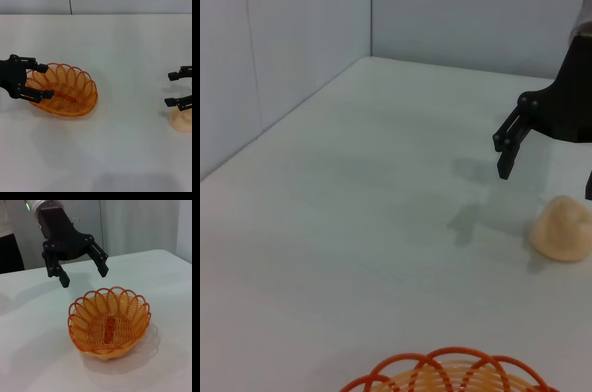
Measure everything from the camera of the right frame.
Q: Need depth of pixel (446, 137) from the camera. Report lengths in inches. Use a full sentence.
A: The range from the camera to pixel (446, 137) is 25.9 in.
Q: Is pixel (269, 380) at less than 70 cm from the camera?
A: Yes
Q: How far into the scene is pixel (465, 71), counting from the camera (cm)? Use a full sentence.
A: The distance between the lens and pixel (465, 71) is 89.6 cm.
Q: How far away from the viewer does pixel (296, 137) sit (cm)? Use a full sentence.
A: In camera coordinates, pixel (296, 137) has a depth of 63.2 cm.
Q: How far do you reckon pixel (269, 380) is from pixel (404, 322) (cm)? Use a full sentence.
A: The distance separating pixel (269, 380) and pixel (404, 322) is roughly 10.5 cm.
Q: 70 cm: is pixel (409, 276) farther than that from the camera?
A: No
